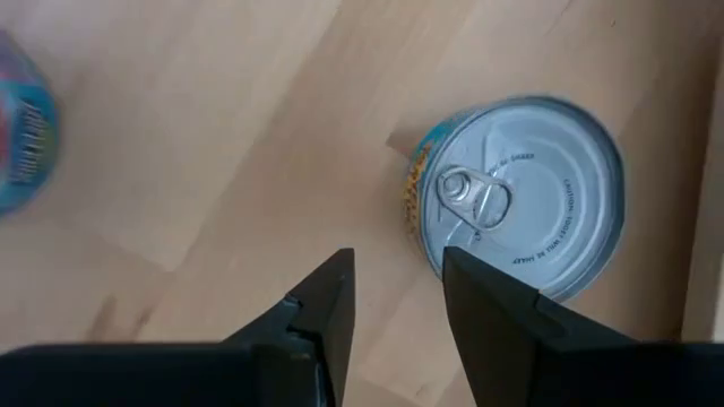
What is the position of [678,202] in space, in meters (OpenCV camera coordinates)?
(0.165, 0.000, 0.190)

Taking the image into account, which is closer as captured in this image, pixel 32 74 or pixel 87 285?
pixel 32 74

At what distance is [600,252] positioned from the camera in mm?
150

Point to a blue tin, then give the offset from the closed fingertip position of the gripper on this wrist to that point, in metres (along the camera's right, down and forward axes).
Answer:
(520, 198), offset (0.051, -0.020, 0.034)

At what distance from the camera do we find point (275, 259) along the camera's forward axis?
0.536 ft

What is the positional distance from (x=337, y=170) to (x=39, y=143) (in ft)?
0.351

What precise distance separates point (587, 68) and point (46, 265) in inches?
9.92

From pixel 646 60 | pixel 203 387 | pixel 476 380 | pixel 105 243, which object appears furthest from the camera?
pixel 646 60

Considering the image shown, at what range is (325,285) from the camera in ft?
0.258

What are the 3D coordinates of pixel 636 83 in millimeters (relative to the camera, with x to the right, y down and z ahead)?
(133, -58, 176)

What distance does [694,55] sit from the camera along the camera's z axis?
0.584ft

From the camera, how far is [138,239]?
0.153 m

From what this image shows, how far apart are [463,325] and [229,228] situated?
0.109m

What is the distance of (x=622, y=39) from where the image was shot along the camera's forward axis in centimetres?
17.1

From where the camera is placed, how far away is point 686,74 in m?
0.179

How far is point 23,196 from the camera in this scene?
5.01 inches

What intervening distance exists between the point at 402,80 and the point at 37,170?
0.141m

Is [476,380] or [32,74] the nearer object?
[476,380]
